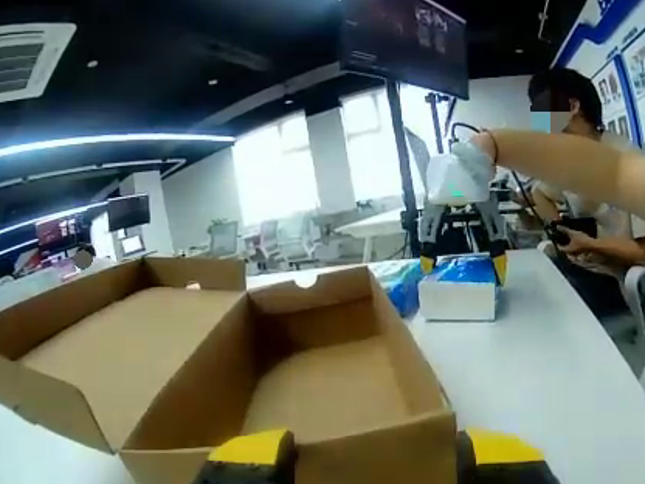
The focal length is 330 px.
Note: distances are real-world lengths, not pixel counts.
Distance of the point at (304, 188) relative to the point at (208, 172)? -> approximately 195 centimeters
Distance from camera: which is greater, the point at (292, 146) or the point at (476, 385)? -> the point at (292, 146)
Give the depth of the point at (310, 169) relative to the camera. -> approximately 492 centimeters
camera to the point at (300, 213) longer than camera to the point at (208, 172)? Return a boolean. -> false
